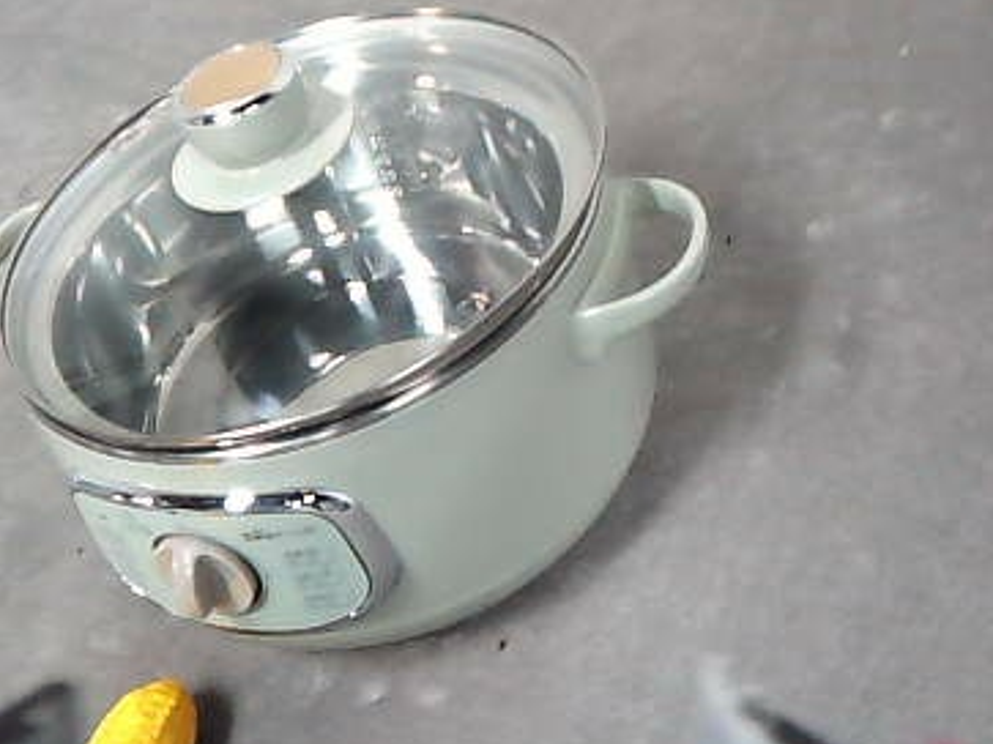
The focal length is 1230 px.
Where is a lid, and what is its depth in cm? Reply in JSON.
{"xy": [291, 244], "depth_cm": 51.7}
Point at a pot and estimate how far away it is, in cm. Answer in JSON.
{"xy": [326, 313], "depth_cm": 53.8}
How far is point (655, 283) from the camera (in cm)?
41.8
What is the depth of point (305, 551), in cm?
41.0
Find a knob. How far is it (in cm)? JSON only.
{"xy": [212, 583], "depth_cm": 42.1}
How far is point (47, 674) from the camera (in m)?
0.530
